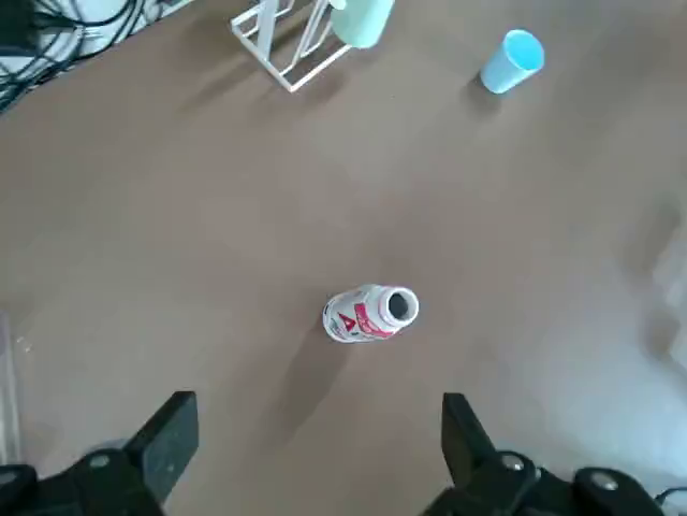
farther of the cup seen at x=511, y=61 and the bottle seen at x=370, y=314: cup
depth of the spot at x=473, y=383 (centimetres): 63
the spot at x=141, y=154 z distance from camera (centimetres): 55
